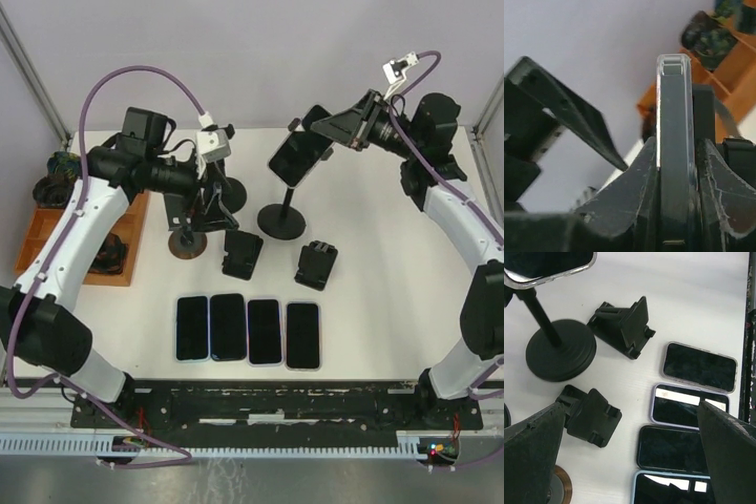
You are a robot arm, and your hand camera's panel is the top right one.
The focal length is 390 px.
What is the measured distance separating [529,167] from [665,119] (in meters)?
0.27

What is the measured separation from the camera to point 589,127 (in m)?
0.33

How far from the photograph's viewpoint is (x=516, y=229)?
0.04 metres

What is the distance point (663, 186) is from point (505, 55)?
0.75m

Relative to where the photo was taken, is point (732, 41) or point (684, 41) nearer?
point (732, 41)

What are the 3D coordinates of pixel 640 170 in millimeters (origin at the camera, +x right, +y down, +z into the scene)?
(3, 12, 108)

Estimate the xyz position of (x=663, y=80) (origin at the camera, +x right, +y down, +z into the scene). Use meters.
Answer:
(0.011, -0.015, 0.123)

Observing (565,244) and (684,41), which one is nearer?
(565,244)

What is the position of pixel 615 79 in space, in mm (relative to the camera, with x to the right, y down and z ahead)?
(-29, -105, 871)

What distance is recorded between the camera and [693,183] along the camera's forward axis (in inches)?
4.21

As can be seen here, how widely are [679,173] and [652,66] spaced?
0.78 metres

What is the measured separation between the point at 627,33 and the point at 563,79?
0.553ft

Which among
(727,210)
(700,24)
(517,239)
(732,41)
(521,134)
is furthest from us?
(700,24)

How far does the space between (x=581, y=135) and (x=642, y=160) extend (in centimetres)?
21.7

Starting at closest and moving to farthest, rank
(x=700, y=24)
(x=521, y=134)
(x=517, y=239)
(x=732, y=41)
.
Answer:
(x=517, y=239)
(x=521, y=134)
(x=732, y=41)
(x=700, y=24)

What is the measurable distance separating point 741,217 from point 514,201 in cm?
33.3

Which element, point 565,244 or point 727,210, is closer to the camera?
point 565,244

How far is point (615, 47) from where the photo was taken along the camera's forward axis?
32.86 inches

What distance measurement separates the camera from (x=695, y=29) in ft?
2.58

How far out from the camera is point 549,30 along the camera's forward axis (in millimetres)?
791

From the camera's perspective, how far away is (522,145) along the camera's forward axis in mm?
363

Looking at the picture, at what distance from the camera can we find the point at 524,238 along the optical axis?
0.116ft

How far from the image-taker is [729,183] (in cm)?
9.5
